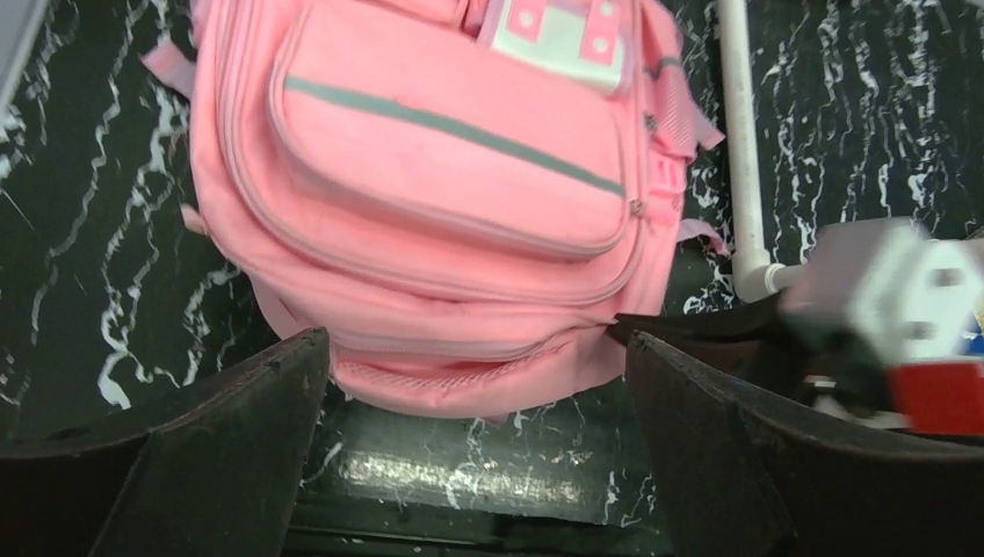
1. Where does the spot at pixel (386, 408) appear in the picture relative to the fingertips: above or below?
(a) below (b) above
a
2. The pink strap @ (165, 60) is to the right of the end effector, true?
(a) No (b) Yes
a
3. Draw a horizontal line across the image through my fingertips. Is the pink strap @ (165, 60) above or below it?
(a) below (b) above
b
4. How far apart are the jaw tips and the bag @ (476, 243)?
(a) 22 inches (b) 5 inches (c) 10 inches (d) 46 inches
b
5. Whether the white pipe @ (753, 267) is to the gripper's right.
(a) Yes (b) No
a
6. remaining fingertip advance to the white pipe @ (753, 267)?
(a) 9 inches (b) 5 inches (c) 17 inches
a
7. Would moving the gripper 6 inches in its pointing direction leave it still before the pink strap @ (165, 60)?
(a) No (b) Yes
b
